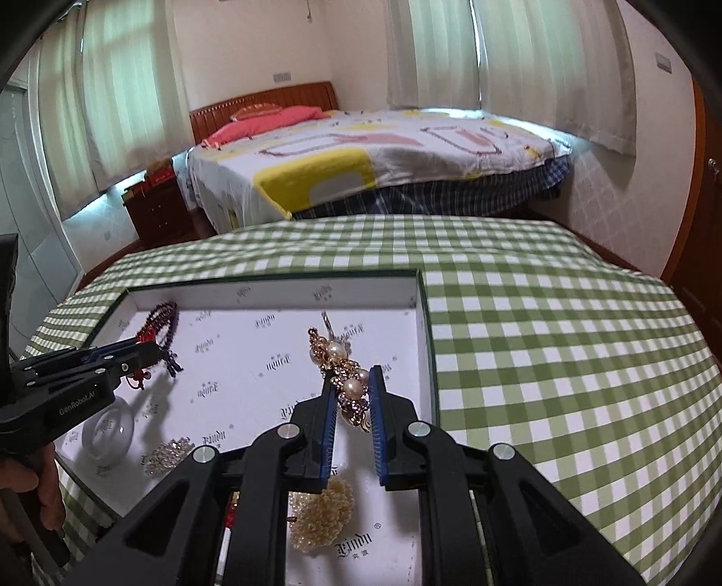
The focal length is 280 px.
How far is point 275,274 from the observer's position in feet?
0.727

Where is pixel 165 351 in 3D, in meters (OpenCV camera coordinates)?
(-0.169, 0.038, 0.208)

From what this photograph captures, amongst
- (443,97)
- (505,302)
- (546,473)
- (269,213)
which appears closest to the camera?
(546,473)

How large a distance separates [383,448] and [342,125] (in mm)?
1158

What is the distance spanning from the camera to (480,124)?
3.053 ft

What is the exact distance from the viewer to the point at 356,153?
44.6 cm

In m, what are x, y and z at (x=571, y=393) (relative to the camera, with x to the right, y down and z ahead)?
(0.153, 0.059, 0.141)

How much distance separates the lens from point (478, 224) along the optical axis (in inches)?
14.34

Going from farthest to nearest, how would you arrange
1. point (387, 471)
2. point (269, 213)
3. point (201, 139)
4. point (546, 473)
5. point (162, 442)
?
point (201, 139) > point (269, 213) > point (162, 442) > point (546, 473) > point (387, 471)

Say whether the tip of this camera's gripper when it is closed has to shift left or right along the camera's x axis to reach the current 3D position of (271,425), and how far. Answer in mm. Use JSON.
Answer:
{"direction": "left", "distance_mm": 51}

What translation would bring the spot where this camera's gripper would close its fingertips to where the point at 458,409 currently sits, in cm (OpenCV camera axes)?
(6.4, 2.5, 2.3)

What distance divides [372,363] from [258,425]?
86 mm

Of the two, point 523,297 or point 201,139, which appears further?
point 201,139

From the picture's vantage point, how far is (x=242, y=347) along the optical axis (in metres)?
0.209

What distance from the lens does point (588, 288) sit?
0.209 meters

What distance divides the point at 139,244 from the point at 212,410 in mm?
2528

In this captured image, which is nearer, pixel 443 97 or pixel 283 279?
pixel 283 279

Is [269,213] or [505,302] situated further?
[269,213]

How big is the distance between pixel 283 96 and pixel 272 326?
264.1cm

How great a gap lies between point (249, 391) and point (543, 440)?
197mm

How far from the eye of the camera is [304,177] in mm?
420

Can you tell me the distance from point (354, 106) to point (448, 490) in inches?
108.66

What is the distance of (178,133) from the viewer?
60.31 inches

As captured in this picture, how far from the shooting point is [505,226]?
356 mm

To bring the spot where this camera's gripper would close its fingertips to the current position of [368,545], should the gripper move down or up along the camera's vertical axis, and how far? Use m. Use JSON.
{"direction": "down", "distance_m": 0.081}

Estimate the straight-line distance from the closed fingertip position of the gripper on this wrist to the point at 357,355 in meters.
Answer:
0.062

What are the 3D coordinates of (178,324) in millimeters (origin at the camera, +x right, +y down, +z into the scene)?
(-174, 15, 240)
